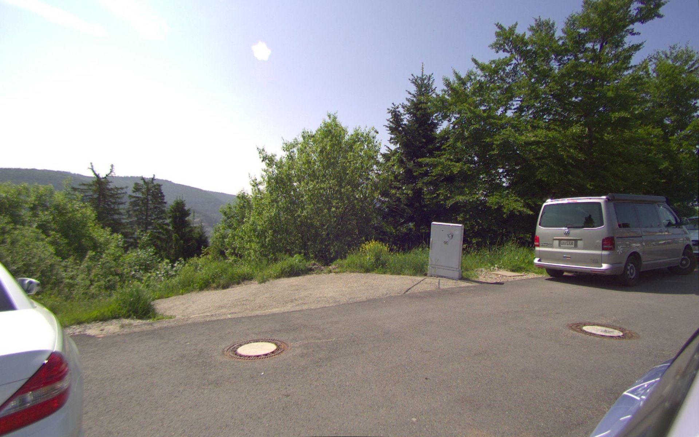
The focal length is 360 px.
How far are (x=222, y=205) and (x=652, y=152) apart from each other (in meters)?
26.7

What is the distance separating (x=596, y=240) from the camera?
25.8 ft

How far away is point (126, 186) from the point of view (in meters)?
55.5

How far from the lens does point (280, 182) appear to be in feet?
50.0

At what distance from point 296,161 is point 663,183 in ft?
54.0

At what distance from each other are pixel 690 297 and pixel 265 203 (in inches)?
495

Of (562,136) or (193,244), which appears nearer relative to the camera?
(562,136)

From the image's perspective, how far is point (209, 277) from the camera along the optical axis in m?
9.32

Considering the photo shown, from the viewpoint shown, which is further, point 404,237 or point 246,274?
point 404,237

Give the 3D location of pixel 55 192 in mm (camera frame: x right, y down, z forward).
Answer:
(-11596, -837, 14489)

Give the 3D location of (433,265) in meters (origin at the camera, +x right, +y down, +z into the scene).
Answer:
(2.24, 1.24, 9.18)

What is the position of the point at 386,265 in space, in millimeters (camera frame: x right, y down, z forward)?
(1121, 1340, 9793)

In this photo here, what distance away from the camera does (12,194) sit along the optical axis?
526 inches

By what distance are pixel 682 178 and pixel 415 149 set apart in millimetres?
12397

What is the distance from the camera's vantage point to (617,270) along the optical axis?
7.54 metres

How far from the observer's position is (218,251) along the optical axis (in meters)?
19.7

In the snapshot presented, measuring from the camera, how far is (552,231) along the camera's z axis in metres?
8.70

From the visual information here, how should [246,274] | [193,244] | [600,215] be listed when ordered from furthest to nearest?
[193,244] > [246,274] > [600,215]

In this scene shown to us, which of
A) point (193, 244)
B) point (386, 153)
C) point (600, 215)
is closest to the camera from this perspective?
point (600, 215)

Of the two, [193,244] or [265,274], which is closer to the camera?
[265,274]

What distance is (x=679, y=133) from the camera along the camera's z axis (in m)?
16.3

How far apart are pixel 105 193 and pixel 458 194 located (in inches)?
2179

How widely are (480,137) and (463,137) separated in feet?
2.91
